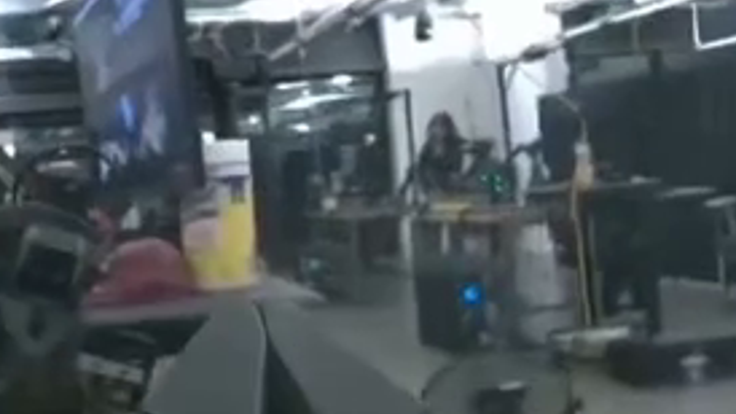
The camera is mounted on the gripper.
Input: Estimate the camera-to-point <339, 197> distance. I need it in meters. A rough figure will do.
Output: 5.5 metres
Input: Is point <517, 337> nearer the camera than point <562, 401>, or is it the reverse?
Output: point <562, 401>
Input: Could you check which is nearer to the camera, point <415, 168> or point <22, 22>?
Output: point <22, 22>
